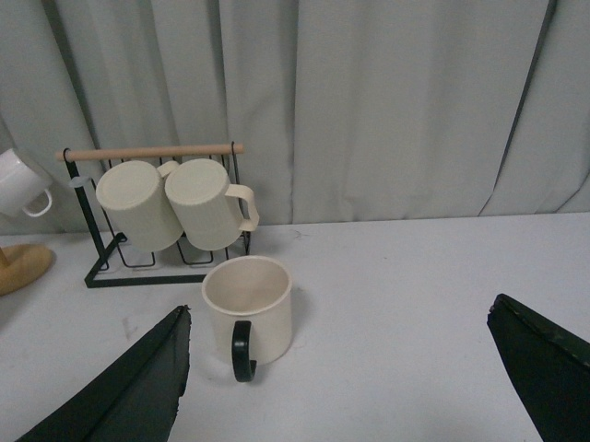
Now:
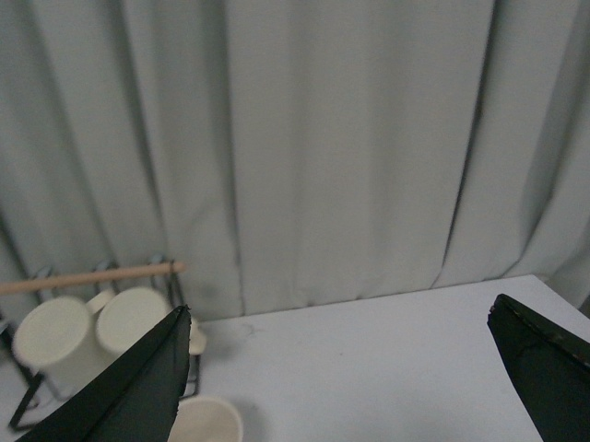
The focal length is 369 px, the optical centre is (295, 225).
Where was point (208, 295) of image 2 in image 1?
[260, 195]
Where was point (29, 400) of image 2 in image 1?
[101, 265]
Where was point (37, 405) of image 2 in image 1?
[107, 269]
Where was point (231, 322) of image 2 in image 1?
[279, 228]
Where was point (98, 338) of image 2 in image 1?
[166, 194]
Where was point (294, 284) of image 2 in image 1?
[342, 193]
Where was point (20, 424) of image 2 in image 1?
[94, 279]
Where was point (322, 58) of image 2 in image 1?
out of view
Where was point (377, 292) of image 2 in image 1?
[424, 212]
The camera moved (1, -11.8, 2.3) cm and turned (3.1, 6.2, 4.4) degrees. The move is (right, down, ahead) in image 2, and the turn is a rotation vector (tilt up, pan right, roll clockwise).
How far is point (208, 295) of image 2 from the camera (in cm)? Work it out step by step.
Same point in image 1: (260, 195)
Lens distortion: small
Corrected for the turn = (260, 195) rotated by (-3.1, -6.2, -4.4) degrees = (218, 219)
Disparity in y = 219 − 295 = -76 px
Pixels from centre = 219 − 225 = -6 px
Depth = (focal length × move down − pixels from centre × move ahead) ÷ disparity = (369 × (-11.8) − (-6) × 2.3) ÷ (-76) = (-4354.2 − (-13.8)) ÷ (-76) = -4340.4 ÷ (-76) = 57.1 cm
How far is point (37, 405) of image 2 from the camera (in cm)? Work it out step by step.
Same point in image 1: (107, 269)
Lens distortion: small
Corrected for the turn = (107, 269) rotated by (-3.1, -6.2, -4.4) degrees = (57, 310)
Disparity in y = 310 − 405 = -95 px
Pixels from centre = 310 − 225 = 85 px
Depth = (focal length × move down − pixels from centre × move ahead) ÷ disparity = (369 × (-11.8) − 85 × 2.3) ÷ (-95) = (-4354.2 − 195.5) ÷ (-95) = -4549.7 ÷ (-95) = 47.9 cm
